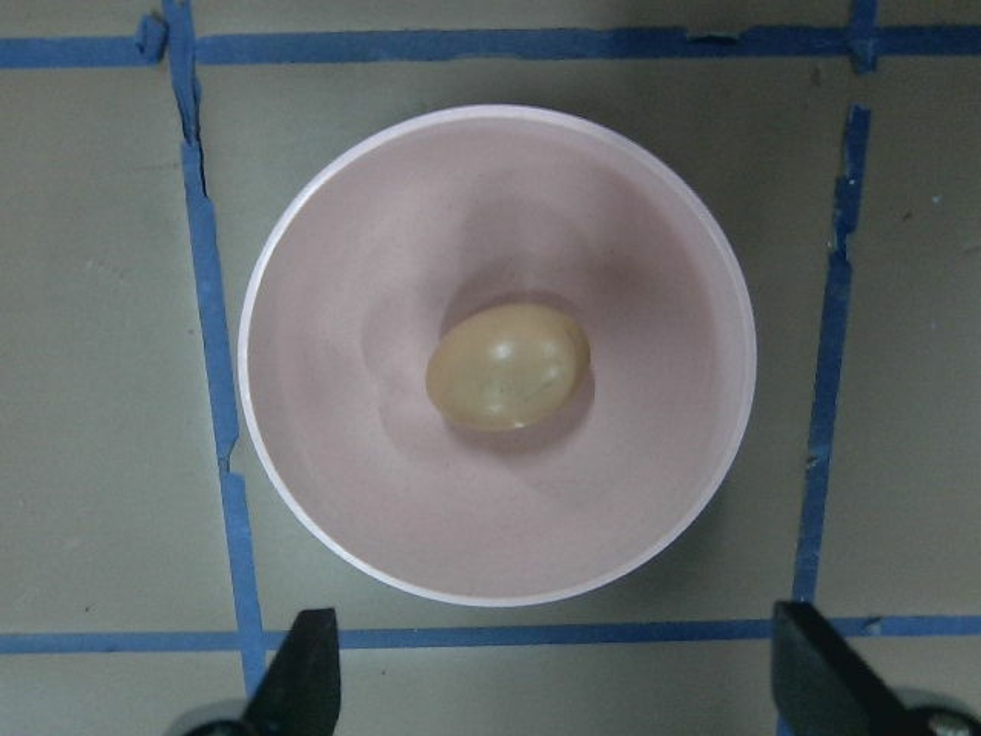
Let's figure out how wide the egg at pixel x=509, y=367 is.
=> 55 mm
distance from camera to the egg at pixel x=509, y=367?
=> 237 mm
